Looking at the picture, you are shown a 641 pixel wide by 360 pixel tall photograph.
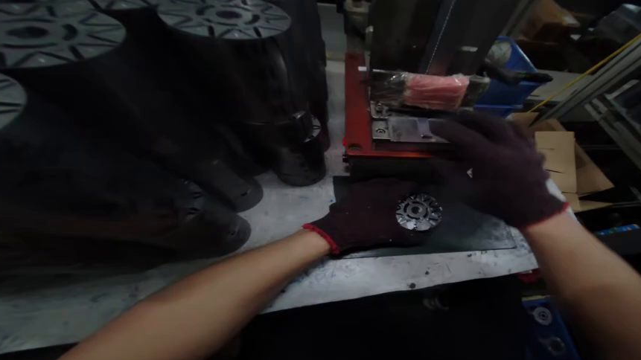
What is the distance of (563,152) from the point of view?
480 mm

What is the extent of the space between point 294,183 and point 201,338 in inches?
9.50

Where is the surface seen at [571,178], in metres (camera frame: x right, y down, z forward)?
(0.644, -0.013, 0.454)

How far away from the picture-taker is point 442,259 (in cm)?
27.9

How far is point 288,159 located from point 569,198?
2.099ft

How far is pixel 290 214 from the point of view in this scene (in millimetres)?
354

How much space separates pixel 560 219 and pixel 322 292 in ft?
0.929

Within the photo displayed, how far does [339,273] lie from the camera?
29.2 cm

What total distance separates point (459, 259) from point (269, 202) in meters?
0.293

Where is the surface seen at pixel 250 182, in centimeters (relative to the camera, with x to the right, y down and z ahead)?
(-8.5, 0.7, 34.8)

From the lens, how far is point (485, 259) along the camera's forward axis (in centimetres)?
27.2

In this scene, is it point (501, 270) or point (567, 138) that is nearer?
point (501, 270)

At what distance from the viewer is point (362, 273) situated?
28.6cm

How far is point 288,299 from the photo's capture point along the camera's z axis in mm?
282

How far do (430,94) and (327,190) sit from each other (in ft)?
0.735

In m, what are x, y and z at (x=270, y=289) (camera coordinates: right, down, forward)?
(-0.051, 0.153, 0.258)

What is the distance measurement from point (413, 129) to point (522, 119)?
0.629 m

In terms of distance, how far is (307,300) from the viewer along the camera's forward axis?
0.278 metres

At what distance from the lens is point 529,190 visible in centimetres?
16.9
